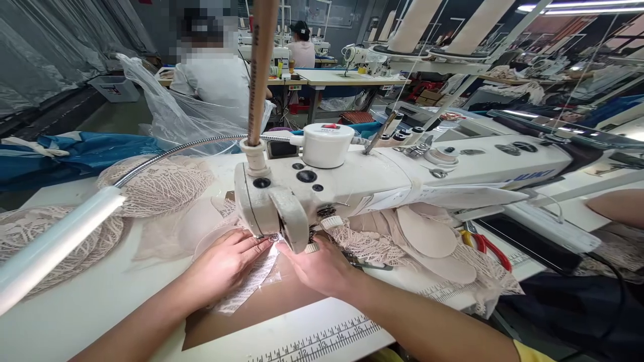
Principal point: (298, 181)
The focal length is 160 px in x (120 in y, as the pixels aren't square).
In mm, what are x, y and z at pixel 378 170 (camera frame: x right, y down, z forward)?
(74, -13, 145)

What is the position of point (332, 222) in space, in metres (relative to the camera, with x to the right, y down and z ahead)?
(0.024, 0.038, 0.110)

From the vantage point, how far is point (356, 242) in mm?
254

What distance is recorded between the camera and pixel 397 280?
0.841 feet

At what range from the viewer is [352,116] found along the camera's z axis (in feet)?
4.79

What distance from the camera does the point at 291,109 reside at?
2.27m

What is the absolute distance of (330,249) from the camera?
238 millimetres

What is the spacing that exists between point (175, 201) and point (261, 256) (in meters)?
0.23

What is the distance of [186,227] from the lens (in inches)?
11.48

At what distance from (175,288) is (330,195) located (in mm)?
247

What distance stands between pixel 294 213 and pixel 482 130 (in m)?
0.39

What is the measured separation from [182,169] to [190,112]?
24.0cm

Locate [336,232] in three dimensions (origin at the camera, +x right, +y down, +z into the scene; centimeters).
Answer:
(6.5, 11.6, 26.9)

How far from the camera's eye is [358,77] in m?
1.40

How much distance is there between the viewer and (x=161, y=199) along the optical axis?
30.1cm

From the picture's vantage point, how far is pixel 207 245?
235 mm
